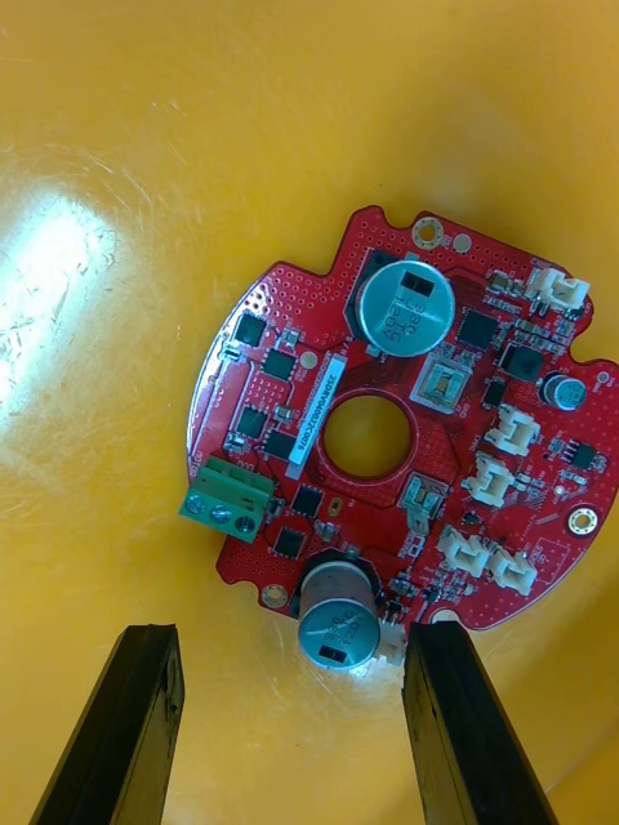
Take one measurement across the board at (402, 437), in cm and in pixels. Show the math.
Actual size ~ 9.1 cm
Endpoints: (258, 596), (558, 267)
Apparent size = sqrt((558 - 258)**2 + (596 - 267)**2) = 445 px
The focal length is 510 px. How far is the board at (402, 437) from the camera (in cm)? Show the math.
Depth = focal length * actual size / apparent size = 510 * 9.1 / 445 = 10.4 cm
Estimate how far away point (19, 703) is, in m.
0.124
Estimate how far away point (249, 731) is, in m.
0.133
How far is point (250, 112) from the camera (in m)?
0.095
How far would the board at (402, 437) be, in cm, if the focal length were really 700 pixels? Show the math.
Depth = focal length * actual size / apparent size = 700 * 9.1 / 445 = 14.3 cm
